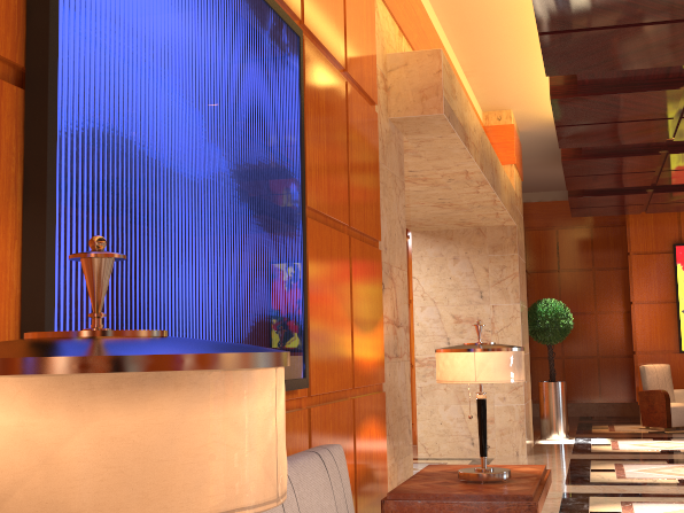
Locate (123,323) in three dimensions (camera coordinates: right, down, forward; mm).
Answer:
(-530, 161, 2472)

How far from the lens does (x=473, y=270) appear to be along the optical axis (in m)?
12.4

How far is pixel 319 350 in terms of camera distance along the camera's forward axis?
442 centimetres

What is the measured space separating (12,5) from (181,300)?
0.99 meters

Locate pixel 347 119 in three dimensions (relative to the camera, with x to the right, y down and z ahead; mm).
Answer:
(26, -695, 5152)

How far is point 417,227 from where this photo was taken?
12281 mm

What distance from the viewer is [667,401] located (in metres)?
15.1

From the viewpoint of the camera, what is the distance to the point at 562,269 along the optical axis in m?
18.9

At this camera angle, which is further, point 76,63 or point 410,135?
point 410,135

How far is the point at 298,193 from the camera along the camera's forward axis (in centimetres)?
402

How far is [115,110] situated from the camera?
247 centimetres

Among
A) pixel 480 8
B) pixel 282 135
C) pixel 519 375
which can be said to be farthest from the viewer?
pixel 480 8

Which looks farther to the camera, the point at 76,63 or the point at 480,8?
the point at 480,8

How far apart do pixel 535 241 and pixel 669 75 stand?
11192 millimetres

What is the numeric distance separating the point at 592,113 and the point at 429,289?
419cm

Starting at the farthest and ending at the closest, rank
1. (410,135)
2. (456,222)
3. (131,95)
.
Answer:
1. (456,222)
2. (410,135)
3. (131,95)

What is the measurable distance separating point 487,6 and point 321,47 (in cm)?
428

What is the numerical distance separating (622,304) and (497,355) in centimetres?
1426

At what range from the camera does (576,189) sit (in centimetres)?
1386

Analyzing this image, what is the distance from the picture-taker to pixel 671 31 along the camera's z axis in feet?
21.5

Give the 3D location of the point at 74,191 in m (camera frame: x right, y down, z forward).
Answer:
(-0.60, -0.15, 2.26)

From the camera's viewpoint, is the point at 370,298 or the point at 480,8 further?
the point at 480,8

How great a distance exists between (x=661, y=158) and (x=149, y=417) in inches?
431
